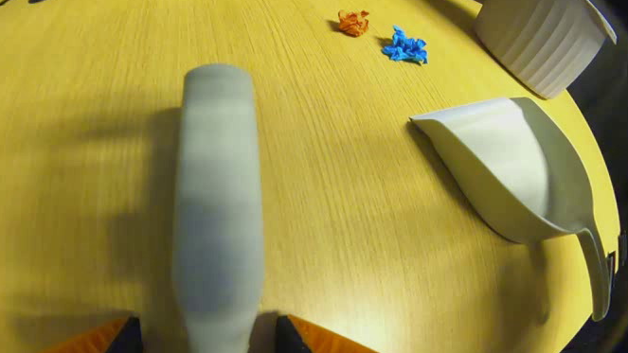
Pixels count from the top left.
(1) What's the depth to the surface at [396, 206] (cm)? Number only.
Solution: 19.9
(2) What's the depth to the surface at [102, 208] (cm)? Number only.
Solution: 13.8
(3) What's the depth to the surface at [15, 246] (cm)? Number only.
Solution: 10.8
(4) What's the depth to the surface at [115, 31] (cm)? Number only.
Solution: 20.4
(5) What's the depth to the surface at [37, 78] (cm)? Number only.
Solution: 16.0
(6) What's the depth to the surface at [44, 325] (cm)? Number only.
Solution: 9.6
